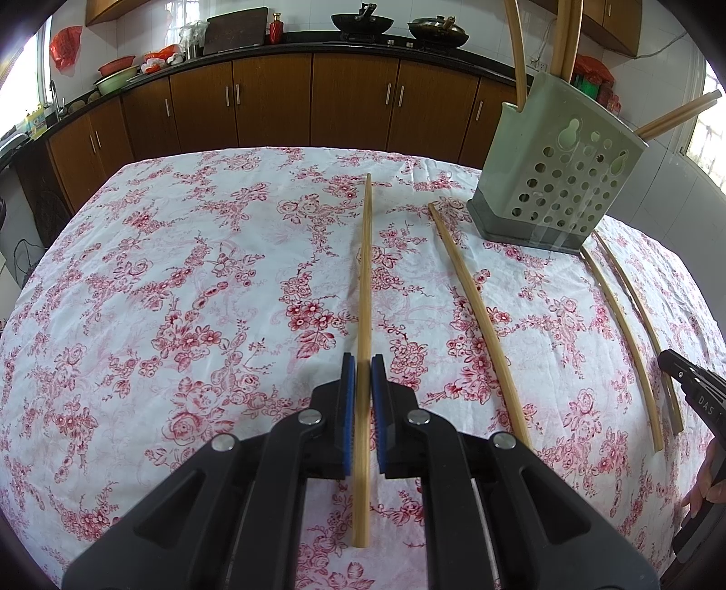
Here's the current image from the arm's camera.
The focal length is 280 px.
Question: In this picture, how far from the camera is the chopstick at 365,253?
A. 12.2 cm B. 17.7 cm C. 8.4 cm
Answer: B

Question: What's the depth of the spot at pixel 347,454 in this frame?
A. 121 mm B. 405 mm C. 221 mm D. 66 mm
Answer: D

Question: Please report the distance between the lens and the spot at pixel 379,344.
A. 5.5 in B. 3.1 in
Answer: A

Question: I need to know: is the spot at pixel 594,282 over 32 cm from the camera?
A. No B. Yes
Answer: A

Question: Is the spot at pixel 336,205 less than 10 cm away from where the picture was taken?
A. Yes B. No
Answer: B

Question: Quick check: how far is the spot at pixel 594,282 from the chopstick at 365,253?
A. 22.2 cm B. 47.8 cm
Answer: A

